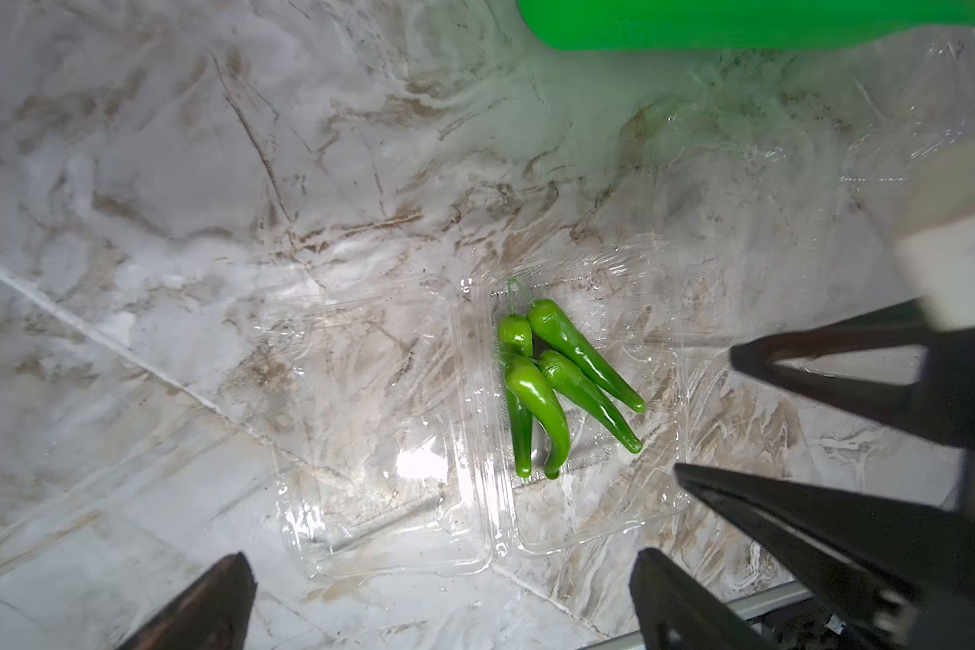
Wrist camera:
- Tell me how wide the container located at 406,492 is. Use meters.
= 0.191
